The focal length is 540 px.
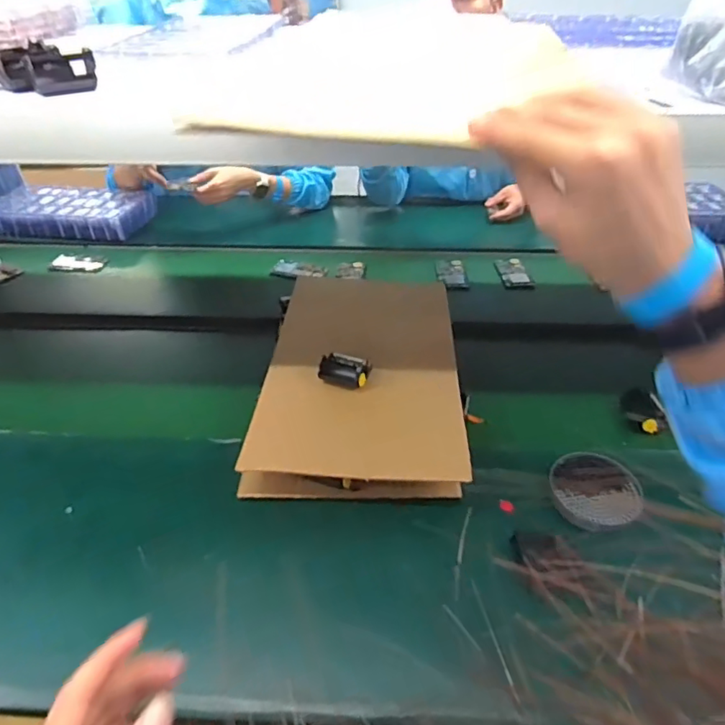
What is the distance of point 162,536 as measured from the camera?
2.241 feet

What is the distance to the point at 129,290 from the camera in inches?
48.17

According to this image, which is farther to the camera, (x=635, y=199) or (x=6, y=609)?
(x=6, y=609)

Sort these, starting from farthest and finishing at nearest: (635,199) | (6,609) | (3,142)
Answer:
1. (6,609)
2. (3,142)
3. (635,199)

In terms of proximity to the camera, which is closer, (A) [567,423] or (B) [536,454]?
(B) [536,454]

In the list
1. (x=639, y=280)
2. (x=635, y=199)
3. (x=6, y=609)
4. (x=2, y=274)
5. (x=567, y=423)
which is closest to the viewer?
(x=635, y=199)

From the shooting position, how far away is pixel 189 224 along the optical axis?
4.976 ft

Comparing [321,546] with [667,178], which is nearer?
[667,178]

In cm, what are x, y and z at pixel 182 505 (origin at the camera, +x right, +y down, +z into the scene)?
(-23.8, 18.8, 70.7)

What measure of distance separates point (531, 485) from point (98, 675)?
21.56 inches

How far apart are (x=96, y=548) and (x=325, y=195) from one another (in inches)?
43.24

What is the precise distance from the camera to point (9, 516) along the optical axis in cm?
70.6

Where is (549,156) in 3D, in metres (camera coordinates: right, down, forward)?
(0.105, -0.116, 0.303)

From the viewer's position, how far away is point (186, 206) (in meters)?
1.501

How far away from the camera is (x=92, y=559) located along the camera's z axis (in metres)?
0.667

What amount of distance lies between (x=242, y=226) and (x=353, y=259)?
465 mm

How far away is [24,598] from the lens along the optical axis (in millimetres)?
633

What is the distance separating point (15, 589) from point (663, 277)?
0.748 meters

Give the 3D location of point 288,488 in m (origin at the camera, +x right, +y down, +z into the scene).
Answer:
(-0.099, 0.168, 0.714)

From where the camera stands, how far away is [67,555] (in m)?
0.670

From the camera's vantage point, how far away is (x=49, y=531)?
0.688m

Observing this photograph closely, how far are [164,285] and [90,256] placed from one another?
20.0cm

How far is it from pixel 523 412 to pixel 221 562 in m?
0.540
